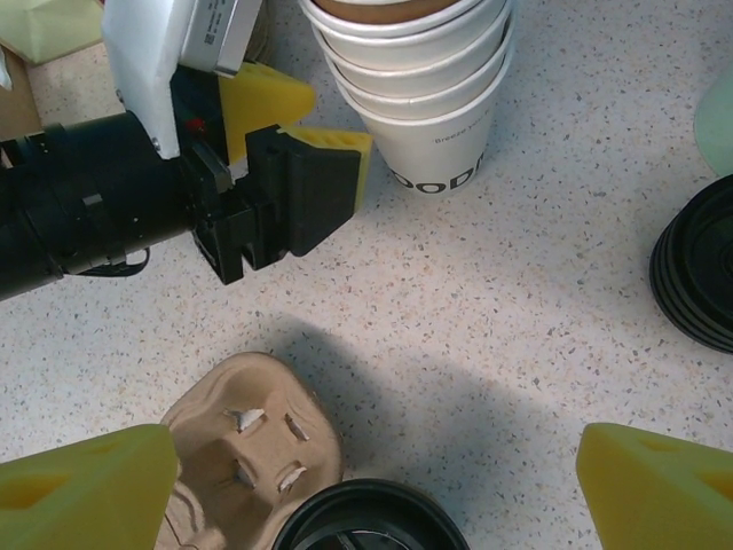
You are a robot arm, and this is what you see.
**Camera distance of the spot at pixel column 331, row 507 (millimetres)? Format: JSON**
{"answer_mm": 182}

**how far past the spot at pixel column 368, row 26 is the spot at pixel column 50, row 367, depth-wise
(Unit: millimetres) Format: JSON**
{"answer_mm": 188}

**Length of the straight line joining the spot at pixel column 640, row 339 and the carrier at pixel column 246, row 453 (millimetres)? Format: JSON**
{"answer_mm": 253}

